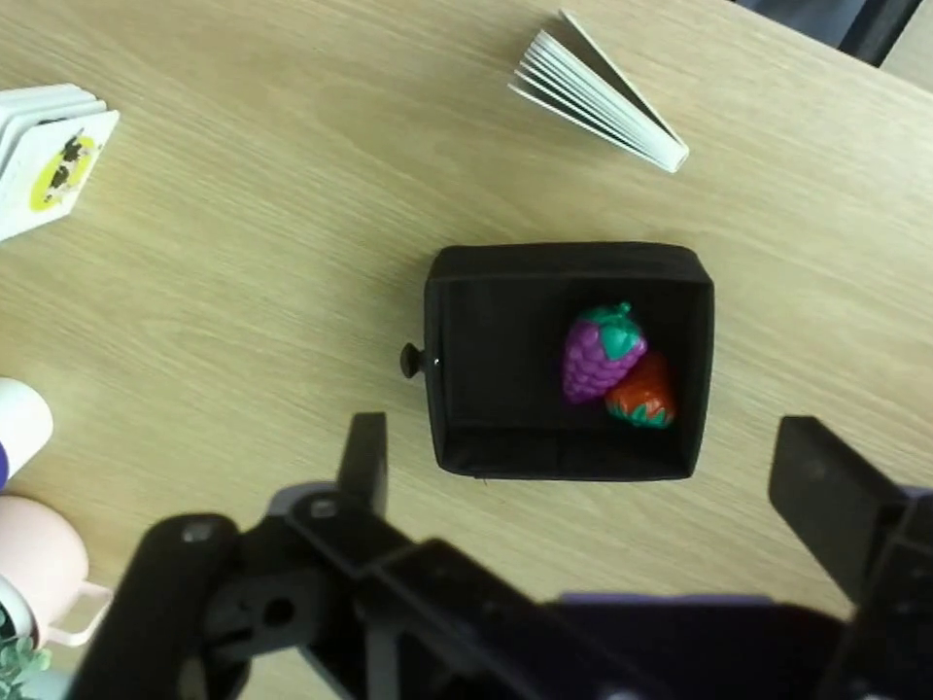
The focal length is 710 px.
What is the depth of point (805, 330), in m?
0.472
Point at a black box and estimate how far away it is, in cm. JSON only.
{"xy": [474, 348], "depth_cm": 50.0}
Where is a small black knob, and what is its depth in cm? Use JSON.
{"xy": [409, 358], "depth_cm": 47.3}
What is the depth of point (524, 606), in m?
0.086
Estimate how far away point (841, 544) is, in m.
0.133
